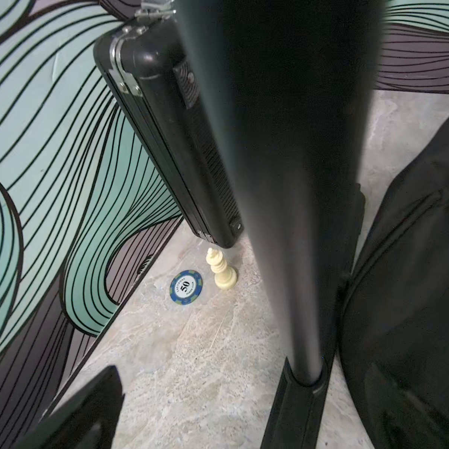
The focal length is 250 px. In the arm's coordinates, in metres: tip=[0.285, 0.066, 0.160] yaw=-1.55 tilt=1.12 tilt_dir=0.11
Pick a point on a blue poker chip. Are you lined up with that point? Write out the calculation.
Blue poker chip: pixel (186, 286)
Where the gripper would land if lowered vertically: (276, 403)
Gap right in the image ~ -0.101 m
Gap up in the image ~ 0.114 m
Image right, in the arm's axes = (cos(yaw), sin(yaw)) = (cos(-1.55), sin(-1.55)) = (0.021, -1.000)
Image up, in the arm's axes = (-sin(yaw), cos(yaw)) = (1.000, 0.021)
Move = gap right * image right + gap up * image up = -0.101 * (0.021, -1.000) + 0.114 * (1.000, 0.021) = (0.112, 0.103) m
Target = tip + move = (0.285, 0.066) + (0.112, 0.103) = (0.397, 0.169) m
Length of the move = sqrt(0.112**2 + 0.103**2) = 0.152 m
Lined up (within 0.02 m)? 0.152 >= 0.02, so no
